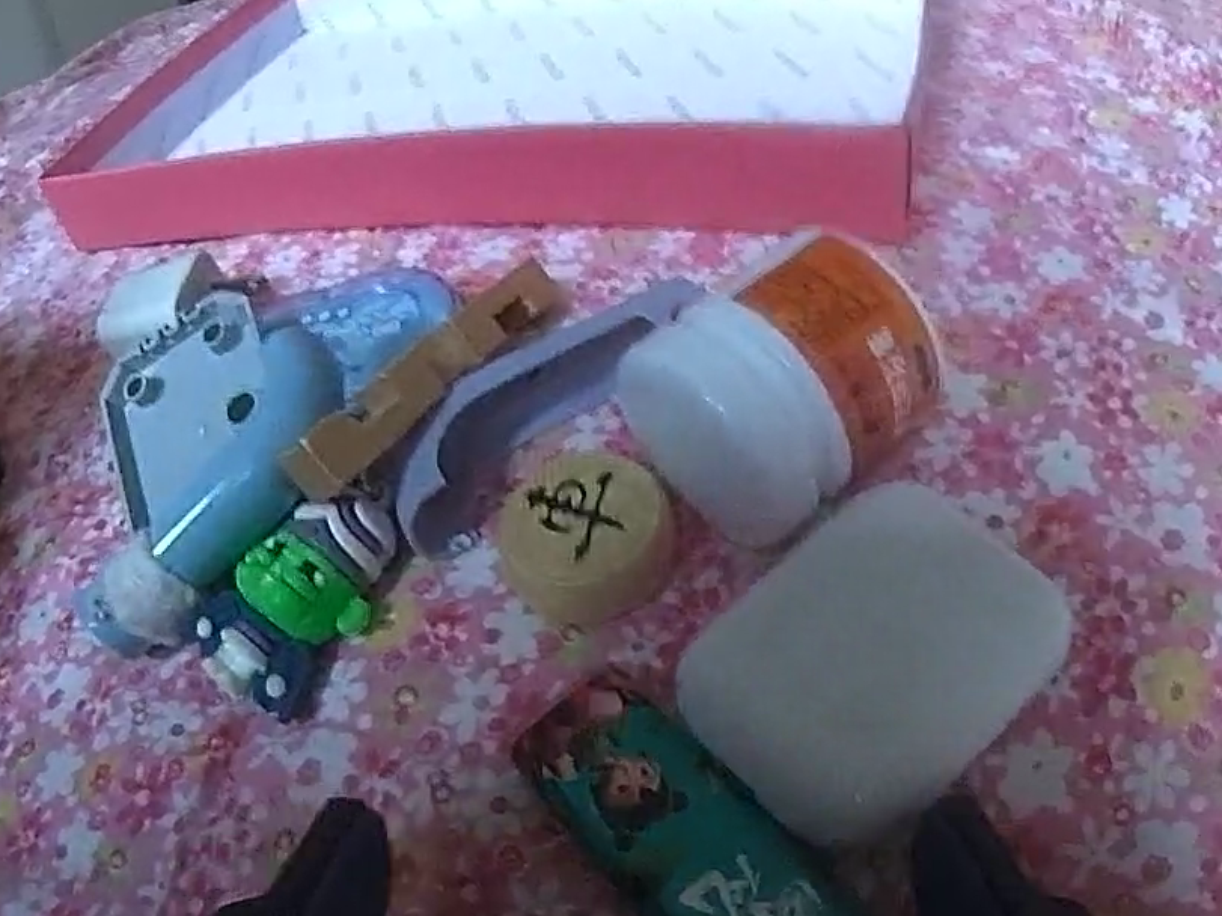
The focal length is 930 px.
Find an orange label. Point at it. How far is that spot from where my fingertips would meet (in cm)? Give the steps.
Where the fingertips would meet: pixel (661, 826), depth ≈ 12.9 cm
Orange label: pixel (832, 294), depth ≈ 14.2 cm
Ahead = object depth - fingertip depth = 14.2 - 12.9 = 1.3 cm
Right of the fingertips ≈ 2.7 cm
Down from the fingertips ≈ -8.1 cm
Straight-line distance = sqrt(ahead^2 + right^2 + down^2) = sqrt(1.3^2 + 2.7^2 + (-8.1)^2) = 8.6 cm
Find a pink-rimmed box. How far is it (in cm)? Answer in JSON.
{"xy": [656, 70], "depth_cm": 26.6}
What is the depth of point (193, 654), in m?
0.168
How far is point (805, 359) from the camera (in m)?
0.138
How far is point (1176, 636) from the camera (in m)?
0.139
